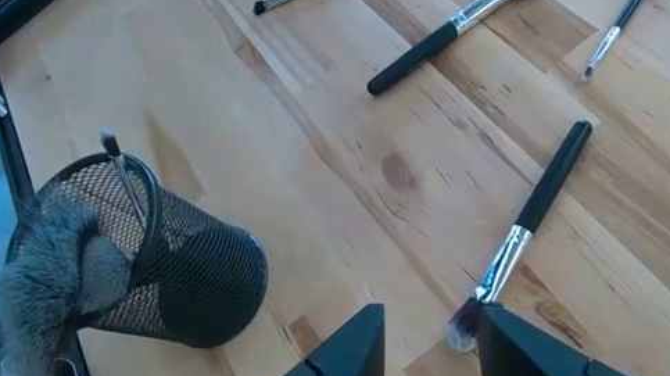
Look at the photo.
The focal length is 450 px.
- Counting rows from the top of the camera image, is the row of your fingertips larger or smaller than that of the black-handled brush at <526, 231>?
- Larger.
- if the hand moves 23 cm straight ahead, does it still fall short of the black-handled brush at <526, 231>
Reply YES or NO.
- NO
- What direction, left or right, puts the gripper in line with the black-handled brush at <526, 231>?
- Right.
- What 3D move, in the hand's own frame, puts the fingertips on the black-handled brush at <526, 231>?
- Right by 5.9 cm, then down by 2.2 cm, then forward by 13.3 cm.
